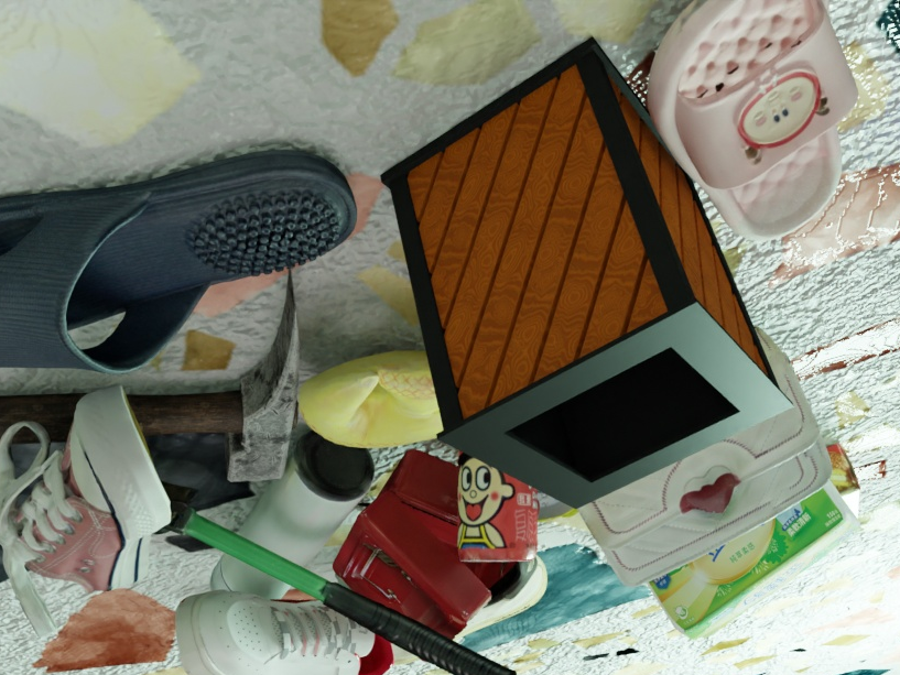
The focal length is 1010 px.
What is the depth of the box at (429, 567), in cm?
85.1
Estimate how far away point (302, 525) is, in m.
0.81
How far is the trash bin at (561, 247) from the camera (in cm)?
55.4
